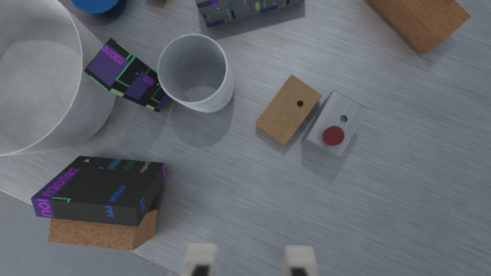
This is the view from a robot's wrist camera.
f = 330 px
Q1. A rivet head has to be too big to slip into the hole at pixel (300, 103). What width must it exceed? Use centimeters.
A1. 0.9 cm

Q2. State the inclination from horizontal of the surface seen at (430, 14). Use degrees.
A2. 0 degrees

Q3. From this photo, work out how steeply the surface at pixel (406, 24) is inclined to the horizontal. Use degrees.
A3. 90 degrees

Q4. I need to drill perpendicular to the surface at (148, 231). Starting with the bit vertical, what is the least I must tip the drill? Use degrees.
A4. 90 degrees

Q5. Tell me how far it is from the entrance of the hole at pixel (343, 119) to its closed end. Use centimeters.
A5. 1.0 cm

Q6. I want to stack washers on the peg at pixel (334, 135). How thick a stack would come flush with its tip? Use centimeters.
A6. 1.6 cm

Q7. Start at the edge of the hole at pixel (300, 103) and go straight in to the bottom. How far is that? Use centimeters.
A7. 1.5 cm

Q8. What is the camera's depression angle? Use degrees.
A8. 84 degrees

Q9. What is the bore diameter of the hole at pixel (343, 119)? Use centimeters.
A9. 0.9 cm

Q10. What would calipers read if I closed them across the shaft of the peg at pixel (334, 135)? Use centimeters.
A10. 2.2 cm

